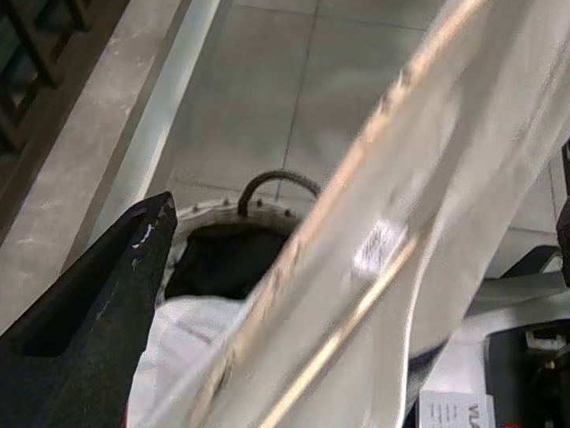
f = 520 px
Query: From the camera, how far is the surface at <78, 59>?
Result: 87.1 cm.
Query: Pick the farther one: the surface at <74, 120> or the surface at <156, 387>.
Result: The surface at <74, 120>.
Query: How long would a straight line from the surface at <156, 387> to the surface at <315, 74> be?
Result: 98.1 cm.
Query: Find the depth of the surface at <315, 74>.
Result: 133.7 cm.
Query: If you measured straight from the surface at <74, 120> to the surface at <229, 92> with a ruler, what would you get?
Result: 54.0 cm.
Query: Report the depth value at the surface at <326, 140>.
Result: 120.0 cm.
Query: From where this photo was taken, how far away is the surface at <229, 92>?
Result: 133.6 cm.
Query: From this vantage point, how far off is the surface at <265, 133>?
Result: 124.4 cm.
